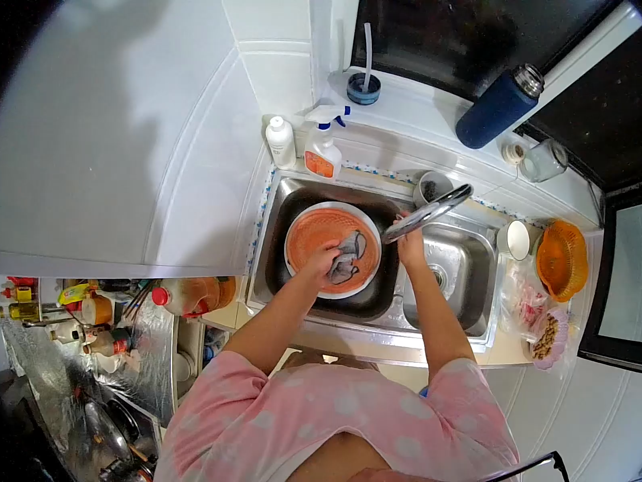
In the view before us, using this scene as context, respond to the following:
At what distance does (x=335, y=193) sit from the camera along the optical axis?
746 mm

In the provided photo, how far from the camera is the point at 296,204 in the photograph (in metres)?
0.751

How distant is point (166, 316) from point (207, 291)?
1.047 feet

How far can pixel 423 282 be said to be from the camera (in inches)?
18.76

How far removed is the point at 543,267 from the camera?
596 millimetres

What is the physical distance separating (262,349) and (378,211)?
1.774 feet

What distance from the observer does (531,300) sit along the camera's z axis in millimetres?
583

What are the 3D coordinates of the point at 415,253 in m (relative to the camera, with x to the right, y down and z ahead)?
(0.208, 0.027, 0.513)

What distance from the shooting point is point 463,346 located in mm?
369

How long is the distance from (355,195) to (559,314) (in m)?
0.903

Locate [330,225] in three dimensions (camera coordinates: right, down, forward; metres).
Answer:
(0.030, -0.048, 0.766)

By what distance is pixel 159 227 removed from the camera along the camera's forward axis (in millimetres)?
274

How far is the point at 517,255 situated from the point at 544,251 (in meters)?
0.153

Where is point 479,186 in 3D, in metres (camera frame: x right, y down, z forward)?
(0.472, -0.172, 0.620)

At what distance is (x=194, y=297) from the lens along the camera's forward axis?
473 millimetres

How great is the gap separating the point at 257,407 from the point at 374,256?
591 mm

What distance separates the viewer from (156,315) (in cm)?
65.9

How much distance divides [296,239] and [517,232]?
0.726 meters
